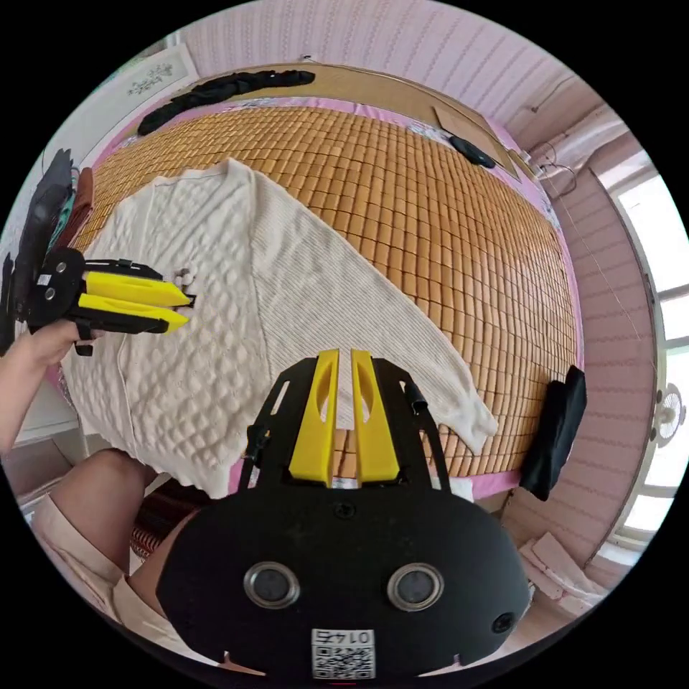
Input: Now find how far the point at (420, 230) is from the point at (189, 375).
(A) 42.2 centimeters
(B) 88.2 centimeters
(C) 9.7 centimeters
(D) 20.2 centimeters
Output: A
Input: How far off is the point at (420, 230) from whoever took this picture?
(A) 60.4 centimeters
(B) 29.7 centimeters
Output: B
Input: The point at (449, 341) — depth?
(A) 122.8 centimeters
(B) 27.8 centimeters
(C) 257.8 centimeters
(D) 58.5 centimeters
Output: B
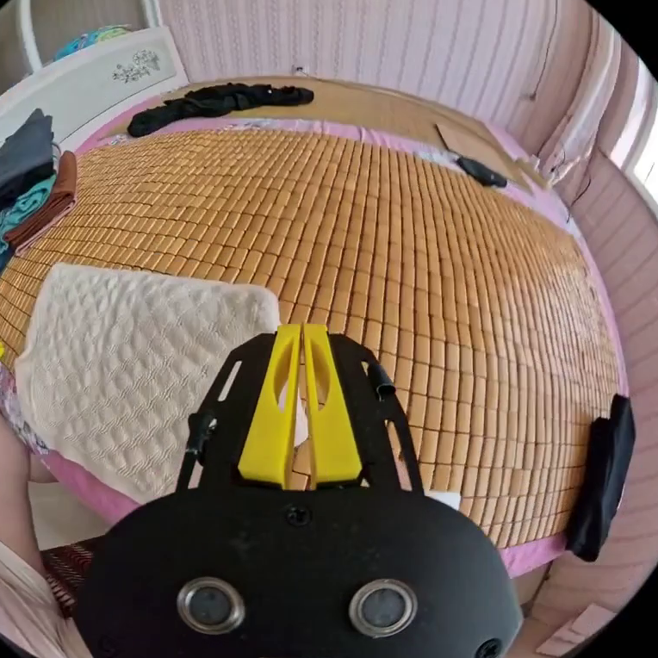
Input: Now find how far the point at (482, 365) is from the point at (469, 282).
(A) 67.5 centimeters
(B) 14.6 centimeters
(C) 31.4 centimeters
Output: B
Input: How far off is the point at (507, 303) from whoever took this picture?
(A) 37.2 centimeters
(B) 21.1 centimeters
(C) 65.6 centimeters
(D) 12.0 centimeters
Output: A
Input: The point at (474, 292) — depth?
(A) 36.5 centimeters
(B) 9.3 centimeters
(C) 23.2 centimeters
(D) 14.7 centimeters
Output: A
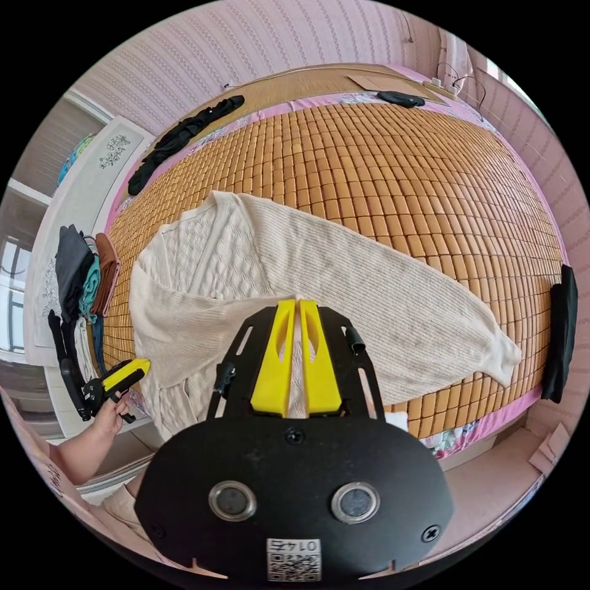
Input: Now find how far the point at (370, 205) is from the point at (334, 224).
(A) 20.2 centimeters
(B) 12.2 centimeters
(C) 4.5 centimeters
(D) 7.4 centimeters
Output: D
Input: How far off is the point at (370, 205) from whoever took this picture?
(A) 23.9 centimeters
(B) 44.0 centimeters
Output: A
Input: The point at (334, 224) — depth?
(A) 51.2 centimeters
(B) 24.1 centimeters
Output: B
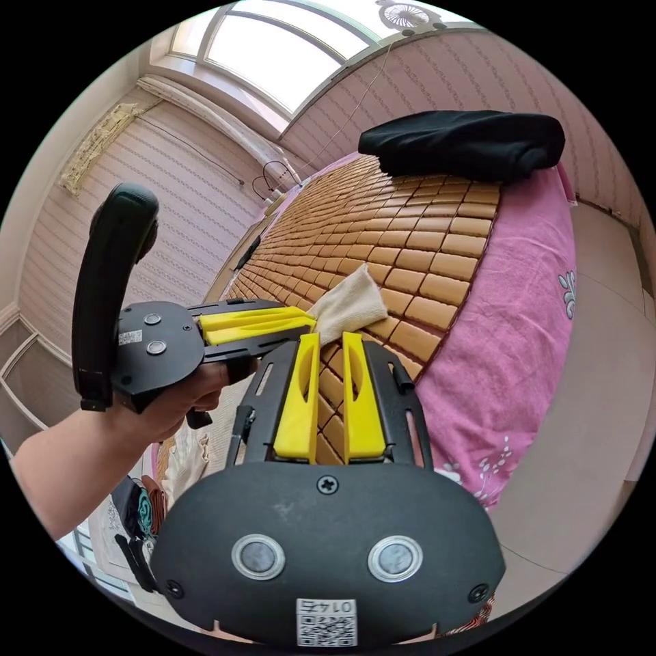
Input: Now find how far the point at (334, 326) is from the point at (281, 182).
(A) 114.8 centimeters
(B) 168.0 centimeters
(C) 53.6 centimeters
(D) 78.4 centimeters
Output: B
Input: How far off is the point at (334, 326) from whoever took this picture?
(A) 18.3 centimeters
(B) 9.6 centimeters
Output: A
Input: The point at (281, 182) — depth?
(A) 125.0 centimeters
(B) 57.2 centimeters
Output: A
